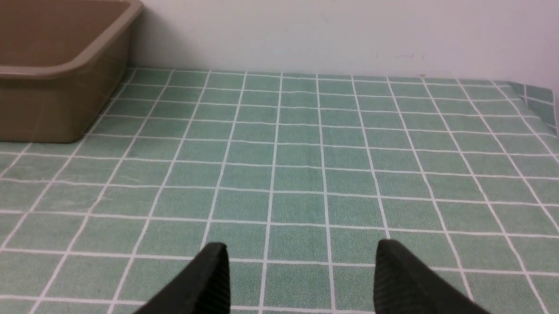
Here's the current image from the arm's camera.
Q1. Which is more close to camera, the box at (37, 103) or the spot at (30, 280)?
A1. spot at (30, 280)

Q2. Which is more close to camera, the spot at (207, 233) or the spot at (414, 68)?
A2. spot at (207, 233)

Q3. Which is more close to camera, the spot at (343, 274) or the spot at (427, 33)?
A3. spot at (343, 274)

